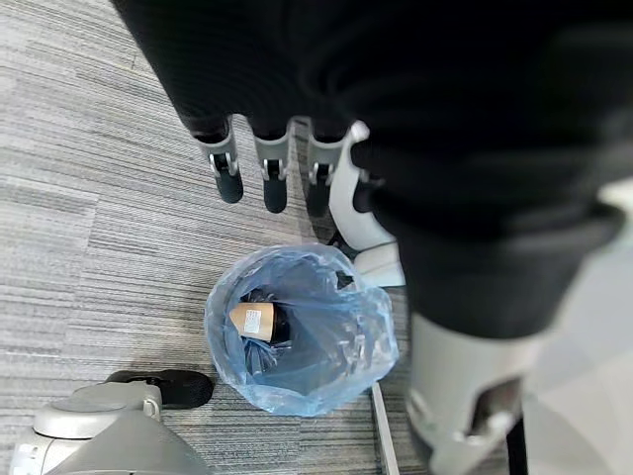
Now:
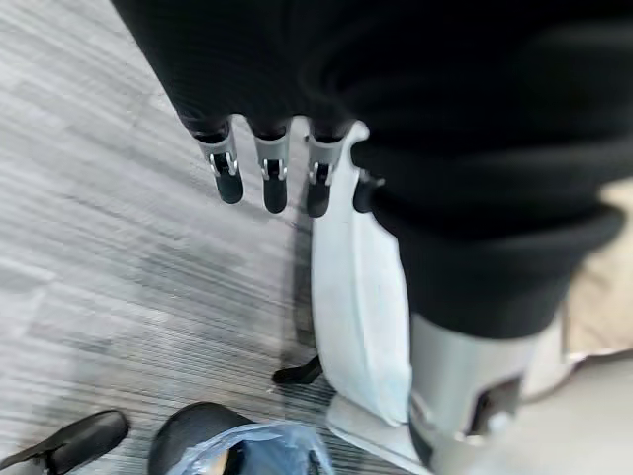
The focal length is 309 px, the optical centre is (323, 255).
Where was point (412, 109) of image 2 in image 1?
on the gripper
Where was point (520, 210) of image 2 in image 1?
on the gripper
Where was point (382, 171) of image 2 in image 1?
on the gripper
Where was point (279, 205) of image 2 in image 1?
on the gripper
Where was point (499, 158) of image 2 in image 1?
on the gripper
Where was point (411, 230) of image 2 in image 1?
on the gripper
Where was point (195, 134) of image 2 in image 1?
on the gripper
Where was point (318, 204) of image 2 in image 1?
on the gripper
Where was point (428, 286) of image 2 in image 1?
on the gripper
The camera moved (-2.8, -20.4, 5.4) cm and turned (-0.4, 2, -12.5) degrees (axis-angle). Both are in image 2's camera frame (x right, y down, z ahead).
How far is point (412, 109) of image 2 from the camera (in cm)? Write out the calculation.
Same point in image 1: it moves with the camera, so can't triangulate
Depth: about 5.3 cm
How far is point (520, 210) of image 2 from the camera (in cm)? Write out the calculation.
Same point in image 1: it moves with the camera, so can't triangulate
Depth: about 5.0 cm
